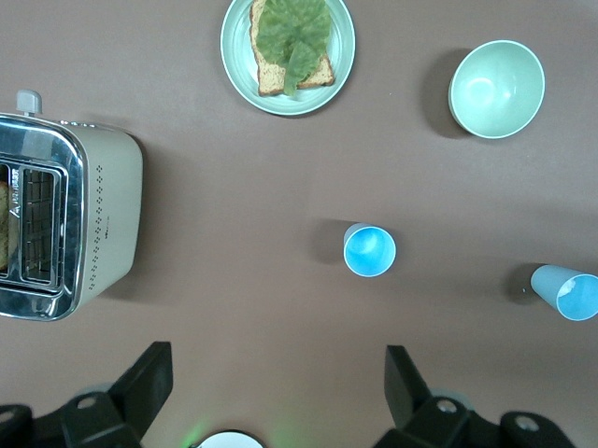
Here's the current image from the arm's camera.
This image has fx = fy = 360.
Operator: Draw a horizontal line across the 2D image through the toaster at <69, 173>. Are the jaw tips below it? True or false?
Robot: True.
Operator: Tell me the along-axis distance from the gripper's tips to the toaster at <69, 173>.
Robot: Around 0.266 m to go.
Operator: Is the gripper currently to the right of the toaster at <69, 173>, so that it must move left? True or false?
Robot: true
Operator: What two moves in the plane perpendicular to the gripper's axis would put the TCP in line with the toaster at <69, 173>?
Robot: Go 0.262 m left and 0.104 m up.
